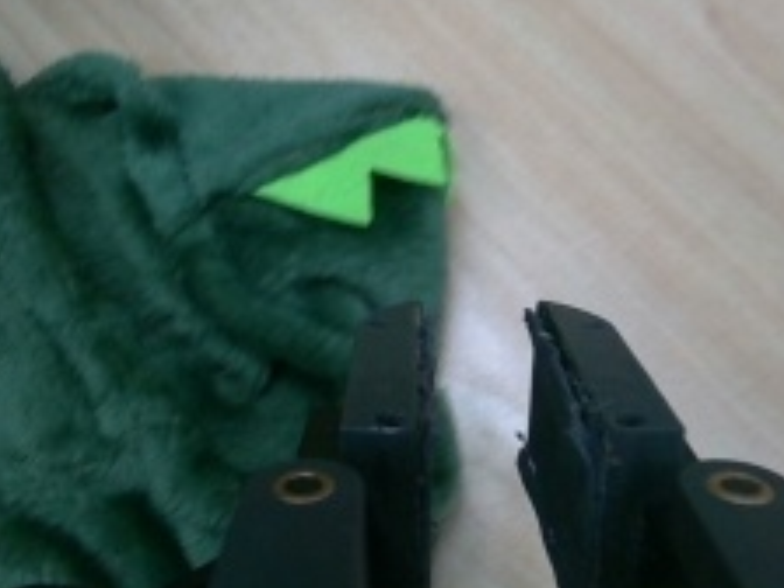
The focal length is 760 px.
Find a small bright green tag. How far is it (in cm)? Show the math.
Position in the image: (327, 190)
Edge pixels: (301, 213), (442, 142)
Apparent span = √((442 − 301)² + (213 − 142)²) = 158 px
True span ≈ 3.2 cm
Distance from the camera = focal length × true span / apparent span = 760 × 3.2 / 158 = 15.4 cm
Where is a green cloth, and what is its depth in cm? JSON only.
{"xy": [124, 309], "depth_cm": 15.6}
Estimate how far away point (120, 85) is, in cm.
17.2
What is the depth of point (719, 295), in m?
0.157
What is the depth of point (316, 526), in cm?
6.5
